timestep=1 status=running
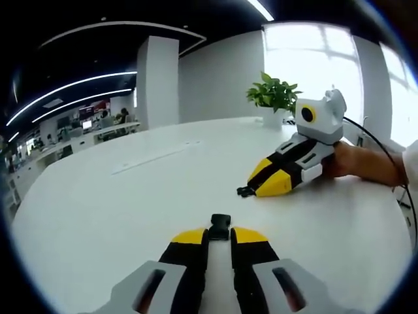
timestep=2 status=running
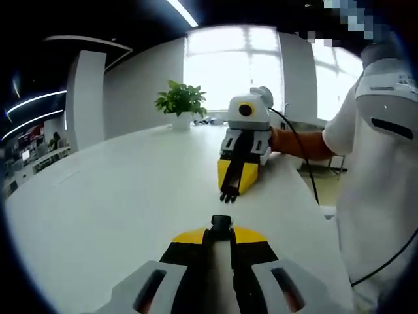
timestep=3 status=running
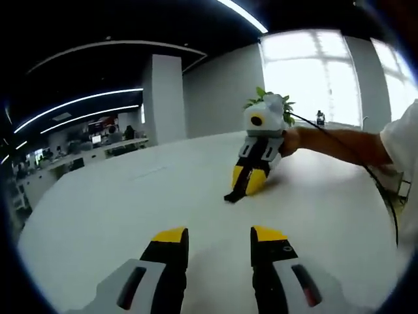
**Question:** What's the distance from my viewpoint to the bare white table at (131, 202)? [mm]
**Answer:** 222

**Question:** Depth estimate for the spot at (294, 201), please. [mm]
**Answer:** 193

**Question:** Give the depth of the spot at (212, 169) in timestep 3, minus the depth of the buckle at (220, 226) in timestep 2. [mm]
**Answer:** 246

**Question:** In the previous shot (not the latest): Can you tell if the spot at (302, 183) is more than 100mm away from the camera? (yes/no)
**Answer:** Yes

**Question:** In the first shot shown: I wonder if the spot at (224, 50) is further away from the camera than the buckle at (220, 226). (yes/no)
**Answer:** Yes

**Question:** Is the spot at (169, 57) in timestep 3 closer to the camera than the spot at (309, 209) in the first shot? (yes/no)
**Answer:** No

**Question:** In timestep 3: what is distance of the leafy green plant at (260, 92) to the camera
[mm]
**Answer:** 879

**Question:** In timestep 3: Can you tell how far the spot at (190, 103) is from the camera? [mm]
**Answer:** 3352

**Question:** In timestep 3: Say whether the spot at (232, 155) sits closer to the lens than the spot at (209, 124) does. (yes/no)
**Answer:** Yes

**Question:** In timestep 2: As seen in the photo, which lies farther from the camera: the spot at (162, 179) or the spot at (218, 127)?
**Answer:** spot at (218, 127)

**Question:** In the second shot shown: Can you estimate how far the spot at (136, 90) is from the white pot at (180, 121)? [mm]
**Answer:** 2288

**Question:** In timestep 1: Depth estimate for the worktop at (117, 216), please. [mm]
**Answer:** 135

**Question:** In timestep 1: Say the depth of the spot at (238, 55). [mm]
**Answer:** 1964

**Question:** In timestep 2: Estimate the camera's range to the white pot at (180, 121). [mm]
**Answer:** 866

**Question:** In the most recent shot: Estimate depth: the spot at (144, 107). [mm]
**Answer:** 2186

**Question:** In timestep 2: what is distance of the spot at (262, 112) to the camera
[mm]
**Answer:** 215

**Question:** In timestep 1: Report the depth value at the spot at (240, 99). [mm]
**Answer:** 2278

